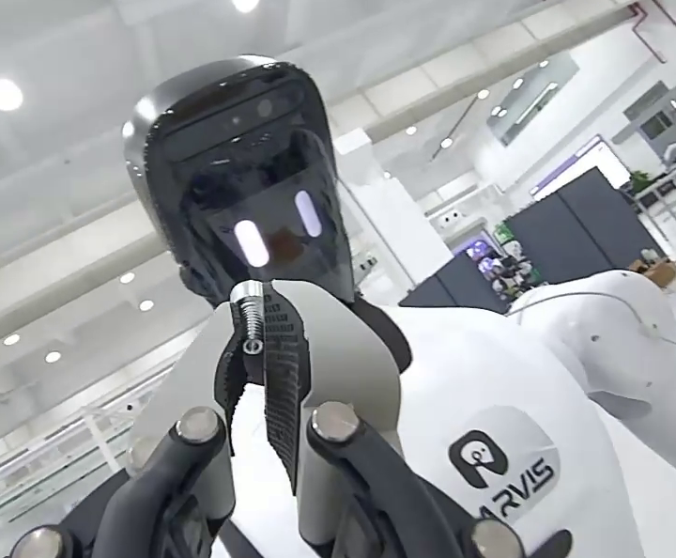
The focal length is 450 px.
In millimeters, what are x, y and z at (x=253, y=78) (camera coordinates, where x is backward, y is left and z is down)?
(-307, 61, -133)

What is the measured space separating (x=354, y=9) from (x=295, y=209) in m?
5.043

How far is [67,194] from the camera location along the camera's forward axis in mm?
4281

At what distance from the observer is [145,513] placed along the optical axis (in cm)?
6.5

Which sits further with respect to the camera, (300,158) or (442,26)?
(442,26)

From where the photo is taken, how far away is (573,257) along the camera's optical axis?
3785 millimetres

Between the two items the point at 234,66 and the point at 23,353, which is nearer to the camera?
the point at 234,66

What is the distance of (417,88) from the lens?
224.51 inches

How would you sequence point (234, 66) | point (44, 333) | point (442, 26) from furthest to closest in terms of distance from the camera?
point (442, 26)
point (44, 333)
point (234, 66)

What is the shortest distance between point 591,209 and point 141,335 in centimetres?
554.2

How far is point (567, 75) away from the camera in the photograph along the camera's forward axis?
6.596 metres

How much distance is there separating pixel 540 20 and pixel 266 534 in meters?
7.242

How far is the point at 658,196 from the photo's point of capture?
202.53 inches

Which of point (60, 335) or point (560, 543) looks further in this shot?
point (60, 335)

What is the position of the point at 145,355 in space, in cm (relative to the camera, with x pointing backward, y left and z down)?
(-612.9, 282.5, 111.7)

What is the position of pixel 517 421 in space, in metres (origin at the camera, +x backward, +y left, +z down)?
(-0.289, -0.111, 0.092)

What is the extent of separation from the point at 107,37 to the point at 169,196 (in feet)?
13.029

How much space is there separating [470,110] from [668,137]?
8.153 ft

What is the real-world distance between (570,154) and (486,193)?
1207mm

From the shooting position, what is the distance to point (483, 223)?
6.499m

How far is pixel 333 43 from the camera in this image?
4.792 metres

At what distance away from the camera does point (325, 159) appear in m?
0.354

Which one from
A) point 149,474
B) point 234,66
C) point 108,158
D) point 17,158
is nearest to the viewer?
point 149,474
